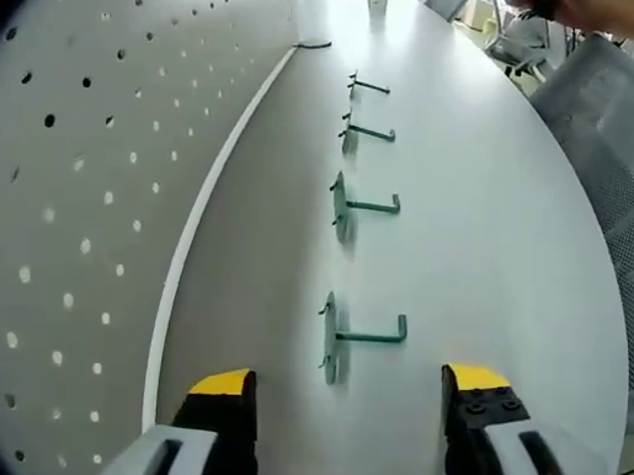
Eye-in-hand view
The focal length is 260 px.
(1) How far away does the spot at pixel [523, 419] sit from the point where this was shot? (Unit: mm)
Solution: Around 45 mm.
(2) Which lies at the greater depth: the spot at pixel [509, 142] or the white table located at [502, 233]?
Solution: The spot at pixel [509, 142].
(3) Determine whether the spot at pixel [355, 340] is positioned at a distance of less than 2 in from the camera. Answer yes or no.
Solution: No.
